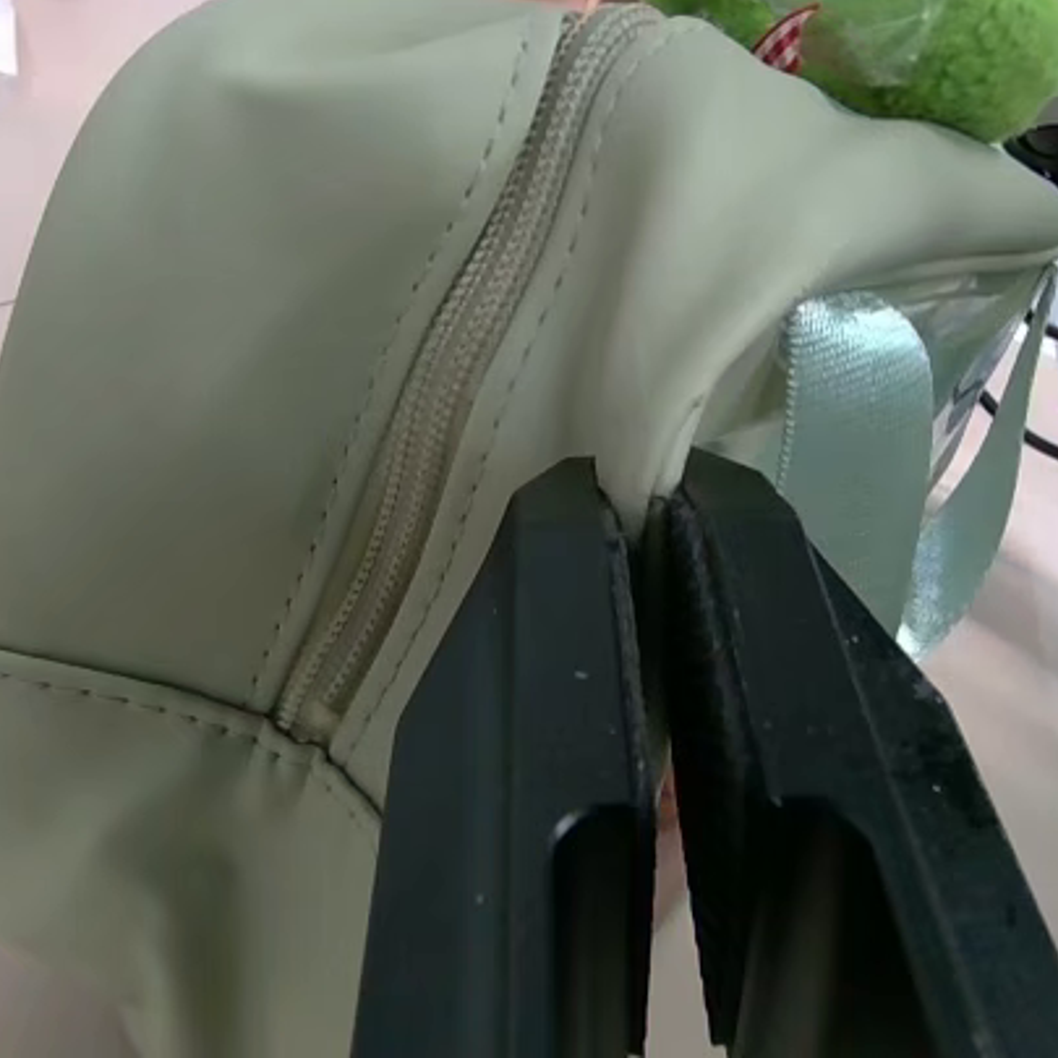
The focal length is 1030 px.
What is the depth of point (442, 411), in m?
0.109
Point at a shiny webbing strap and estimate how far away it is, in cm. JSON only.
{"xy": [852, 476], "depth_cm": 11.7}
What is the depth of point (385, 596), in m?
0.111
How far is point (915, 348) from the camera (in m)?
0.119
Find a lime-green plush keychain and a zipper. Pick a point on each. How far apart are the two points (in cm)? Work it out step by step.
Lime-green plush keychain: at (905, 19), depth ≈ 12.9 cm
Zipper: at (468, 327), depth ≈ 10.8 cm
Difference in the image plane ≈ 6.8 cm
Depth difference = 12.9 - 10.8 = 2.1 cm
Total distance = √(difference in the image plane² + depth difference²) = √(6.8² + 2.1²) = 7.1 cm
